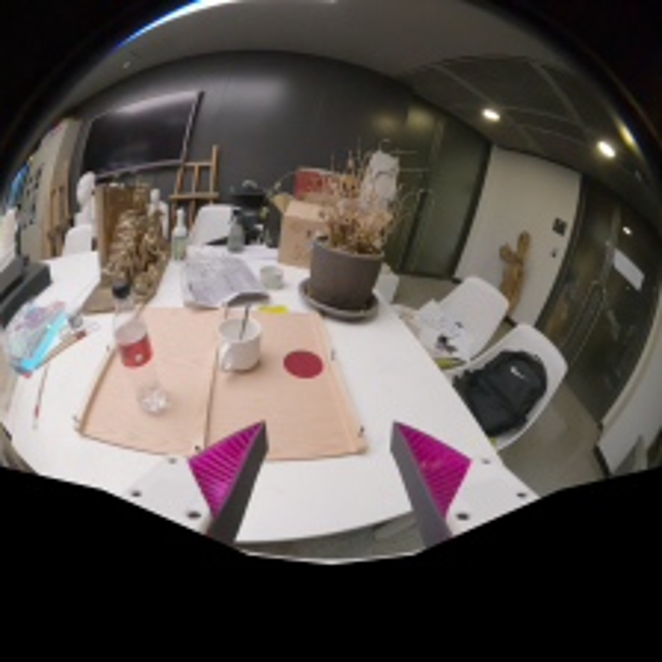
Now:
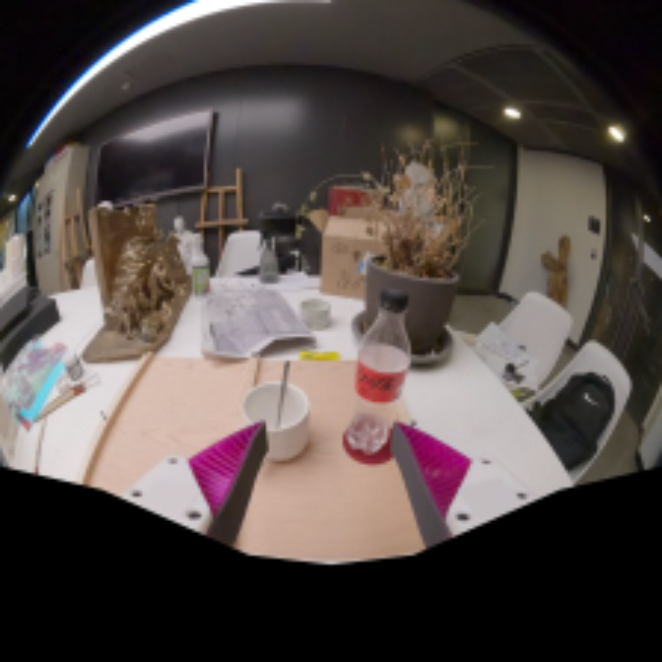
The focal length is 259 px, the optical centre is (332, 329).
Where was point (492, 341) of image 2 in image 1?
[430, 316]
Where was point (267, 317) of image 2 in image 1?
[233, 279]
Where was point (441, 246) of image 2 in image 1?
[372, 231]
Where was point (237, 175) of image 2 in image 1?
[214, 152]
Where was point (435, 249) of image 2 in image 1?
[366, 233]
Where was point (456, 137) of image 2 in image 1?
[430, 130]
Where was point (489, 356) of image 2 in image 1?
[424, 328]
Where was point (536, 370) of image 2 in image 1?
[470, 345]
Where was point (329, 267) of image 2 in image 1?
[286, 242]
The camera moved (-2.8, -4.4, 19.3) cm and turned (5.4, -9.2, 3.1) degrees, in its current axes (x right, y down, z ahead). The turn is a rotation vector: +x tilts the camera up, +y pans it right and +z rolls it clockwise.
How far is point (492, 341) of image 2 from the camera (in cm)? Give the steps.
Same point in image 1: (430, 316)
Lens distortion: too large to triangulate
Depth ≈ 121.8 cm
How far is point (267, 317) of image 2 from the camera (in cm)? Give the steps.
Same point in image 1: (233, 279)
Lens distortion: too large to triangulate
Depth ≈ 69.8 cm
